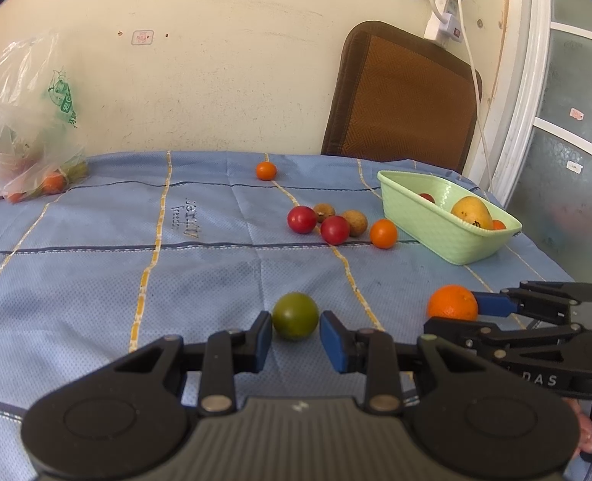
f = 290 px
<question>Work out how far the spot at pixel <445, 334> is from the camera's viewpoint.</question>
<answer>It's roughly 0.164 m from the lens.</answer>
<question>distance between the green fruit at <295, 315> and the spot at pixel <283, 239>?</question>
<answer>My estimate is 0.125 m.</answer>
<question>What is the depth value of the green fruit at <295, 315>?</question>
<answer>0.148 m, roughly.</answer>
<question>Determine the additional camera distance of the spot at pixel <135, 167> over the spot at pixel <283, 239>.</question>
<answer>Estimated 0.115 m.</answer>
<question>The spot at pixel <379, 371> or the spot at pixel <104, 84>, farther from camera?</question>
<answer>The spot at pixel <104, 84>, by depth.</answer>
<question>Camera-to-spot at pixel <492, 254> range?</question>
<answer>About 0.315 m from the camera.</answer>
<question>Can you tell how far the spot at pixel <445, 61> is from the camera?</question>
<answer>It's about 0.428 m away.</answer>
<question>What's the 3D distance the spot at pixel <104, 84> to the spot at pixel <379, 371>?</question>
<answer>Estimated: 0.493 m.</answer>
